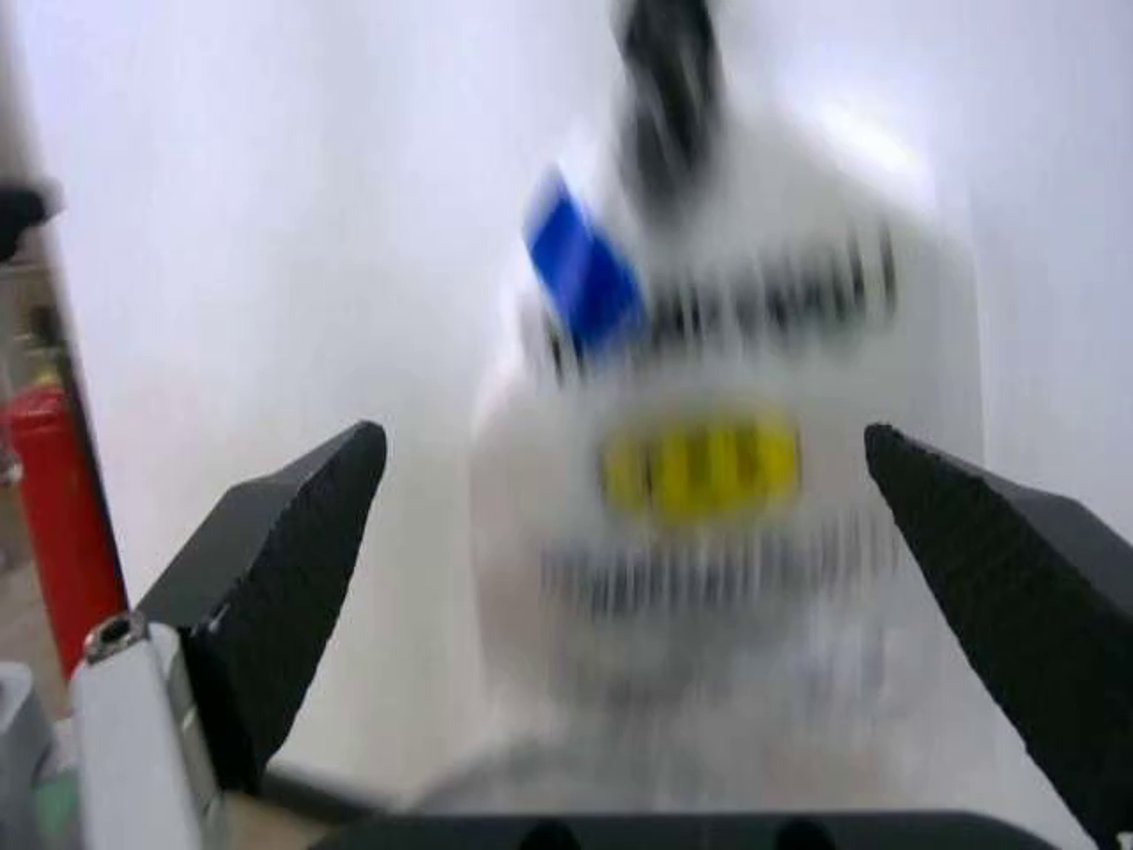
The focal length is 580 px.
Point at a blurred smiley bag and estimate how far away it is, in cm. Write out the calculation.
Location: (726, 459)
Opposite edges: (505, 330), (979, 436)
Apparent span = sqrt((979 - 505)^2 + (436 - 330)^2) = 486 px
Real span: about 32.0 cm
Depth = focal length * real span / apparent span = 580 * 32.0 / 486 = 38.2 cm
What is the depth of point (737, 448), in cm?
41.4
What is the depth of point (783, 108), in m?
0.378
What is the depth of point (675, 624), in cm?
42.1
